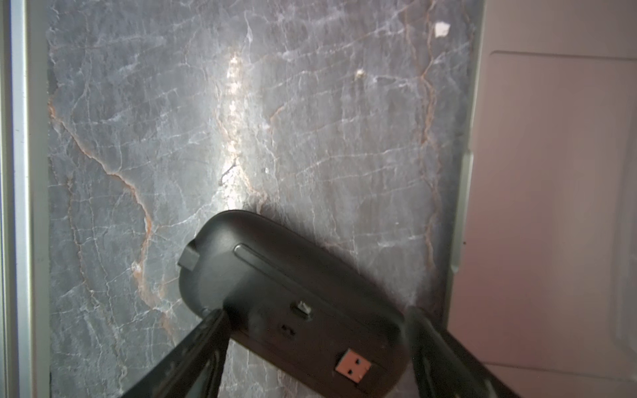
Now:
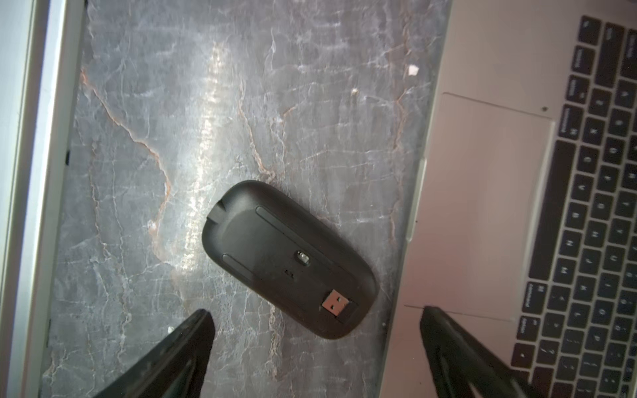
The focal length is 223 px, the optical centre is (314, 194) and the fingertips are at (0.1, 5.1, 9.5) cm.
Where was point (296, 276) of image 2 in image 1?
[297, 333]
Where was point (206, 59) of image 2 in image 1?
[173, 66]
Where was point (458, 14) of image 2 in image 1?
out of view
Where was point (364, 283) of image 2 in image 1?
[390, 339]
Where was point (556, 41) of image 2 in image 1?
out of view
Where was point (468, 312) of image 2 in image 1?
[552, 368]
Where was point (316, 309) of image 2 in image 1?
[328, 375]
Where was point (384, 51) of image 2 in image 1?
[397, 11]
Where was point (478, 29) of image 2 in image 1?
out of view
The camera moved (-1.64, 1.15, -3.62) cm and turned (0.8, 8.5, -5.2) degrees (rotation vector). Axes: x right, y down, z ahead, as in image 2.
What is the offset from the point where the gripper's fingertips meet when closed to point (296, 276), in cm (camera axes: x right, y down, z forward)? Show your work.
In image 1: (297, 333)
Lens distortion: small
Without the rotation = (297, 333) rotated by (-0.8, -8.5, 5.2) degrees = (250, 338)
Disparity in y = 338 - 276 = 62 px
Pixels from centre = 338 - 194 = 144 px
Depth = (focal length * move down - pixels from centre * move ahead) / disparity = (223 * 1.15 - 144 * (-3.62)) / 62 = (256.45 - (-521.28)) / 62 = 777.73 / 62 = 12.5 cm
Right of the camera ~ -1.0 cm
Down from the camera ~ 4.3 cm
From the fingertips = (right, down, depth) - fingertips = (-1.0, 4.3, 12.5) - (0.1, 5.1, 9.5) = (-1.1, -0.8, 3.0) cm
Would the fingertips close on that exact spot? no
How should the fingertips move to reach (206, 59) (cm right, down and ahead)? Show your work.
In image 1: (173, 66)
Lens distortion: small
Without the rotation = (173, 66) rotated by (-0.8, -8.5, 5.2) degrees = (137, 41)
Disparity in x = 137 - 206 = -69 px
Pixels from centre = 137 - 314 = -177 px
Depth = (focal length * move right - pixels from centre * move ahead) / disparity = (223 * (-1.64) - (-177) * (-3.62)) / (-69) = (-365.72 - 640.74) / (-69) = -1006.46 / (-69) = 14.6 cm
Right of the camera ~ -7.1 cm
Down from the camera ~ -8.2 cm
From the fingertips = (right, down, depth) - fingertips = (-7.1, -8.2, 14.6) - (0.1, 5.1, 9.5) = (-7.2, -13.3, 5.1) cm
Would the fingertips close on that exact spot? no
